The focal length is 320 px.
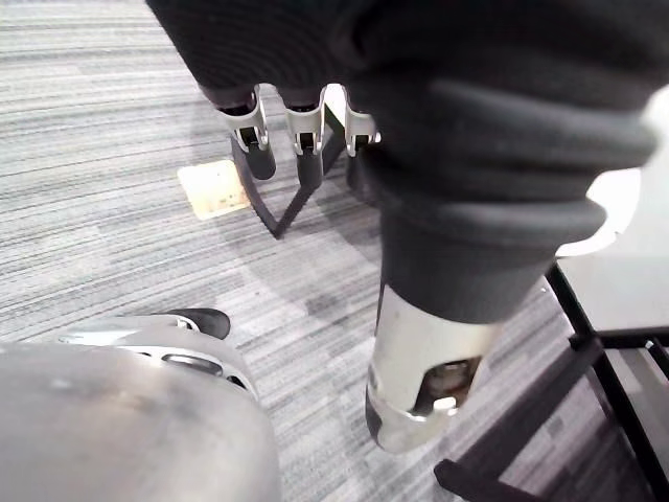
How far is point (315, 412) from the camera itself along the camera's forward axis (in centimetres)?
57.9

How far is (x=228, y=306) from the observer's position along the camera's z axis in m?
0.570

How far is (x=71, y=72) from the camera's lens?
57.6cm

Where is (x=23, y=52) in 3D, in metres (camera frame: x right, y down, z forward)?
(-0.572, -0.370, 0.552)

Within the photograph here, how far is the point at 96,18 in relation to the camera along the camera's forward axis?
0.619m

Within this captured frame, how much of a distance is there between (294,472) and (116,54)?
0.844 metres

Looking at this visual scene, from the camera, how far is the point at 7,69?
53.6 centimetres

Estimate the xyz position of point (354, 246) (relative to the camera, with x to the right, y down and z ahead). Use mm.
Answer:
(25, -32, 712)

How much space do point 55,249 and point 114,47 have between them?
41.7 centimetres

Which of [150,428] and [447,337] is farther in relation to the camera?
[150,428]

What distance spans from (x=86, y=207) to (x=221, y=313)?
281mm

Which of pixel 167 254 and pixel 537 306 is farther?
pixel 537 306

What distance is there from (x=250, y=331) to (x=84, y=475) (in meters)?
0.483

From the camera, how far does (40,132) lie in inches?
20.97

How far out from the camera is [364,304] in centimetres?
68.0

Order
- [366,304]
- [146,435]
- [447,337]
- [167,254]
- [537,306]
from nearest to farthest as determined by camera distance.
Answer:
[447,337] < [146,435] < [167,254] < [366,304] < [537,306]

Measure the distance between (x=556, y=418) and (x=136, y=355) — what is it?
960mm

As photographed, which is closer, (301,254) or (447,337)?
(447,337)

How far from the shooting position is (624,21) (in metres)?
0.039

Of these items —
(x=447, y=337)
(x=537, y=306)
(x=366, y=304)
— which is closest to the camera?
(x=447, y=337)

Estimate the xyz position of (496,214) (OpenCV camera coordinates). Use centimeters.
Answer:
(2.9, -0.9, 6.1)

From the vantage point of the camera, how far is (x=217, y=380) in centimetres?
19.0

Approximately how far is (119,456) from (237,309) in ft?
1.565
